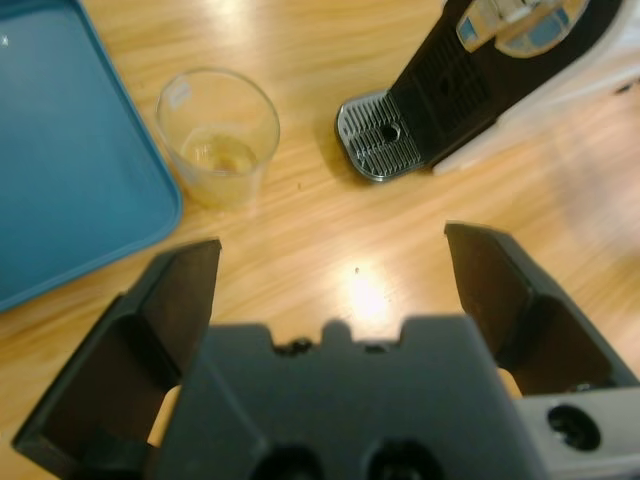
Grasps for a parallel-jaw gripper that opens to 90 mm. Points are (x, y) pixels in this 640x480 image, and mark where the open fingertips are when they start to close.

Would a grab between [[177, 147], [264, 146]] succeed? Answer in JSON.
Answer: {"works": false, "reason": "too_narrow"}

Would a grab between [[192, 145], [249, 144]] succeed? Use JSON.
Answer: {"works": false, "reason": "misses"}

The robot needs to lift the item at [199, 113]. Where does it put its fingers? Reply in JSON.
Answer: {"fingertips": [[150, 141], [284, 147]]}

